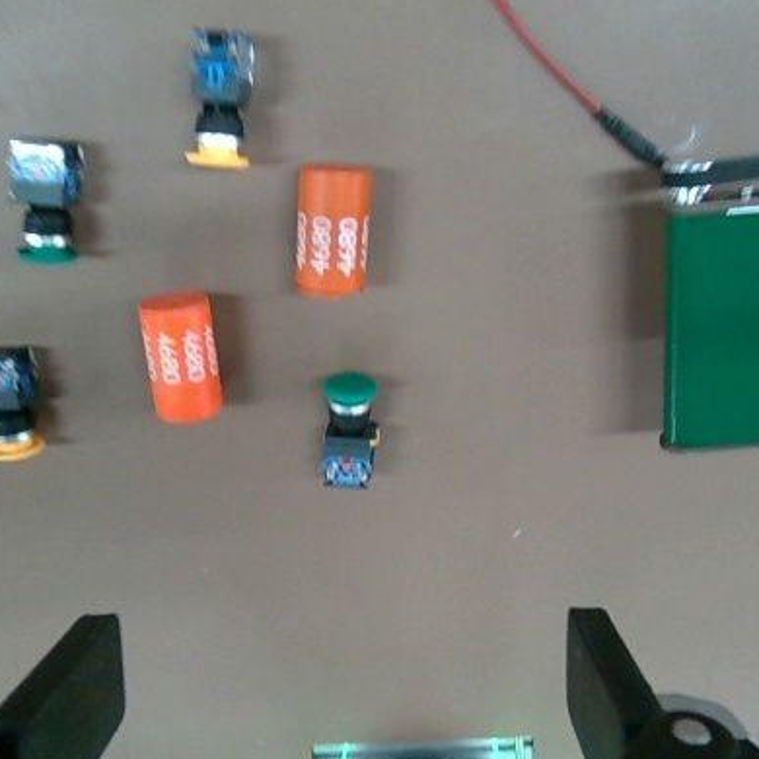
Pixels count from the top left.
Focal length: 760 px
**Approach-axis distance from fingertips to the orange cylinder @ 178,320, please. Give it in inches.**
Estimated 13.0 in.

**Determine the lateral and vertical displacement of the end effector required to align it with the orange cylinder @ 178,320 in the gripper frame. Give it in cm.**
Move 13.3 cm to the left and 4.8 cm up.

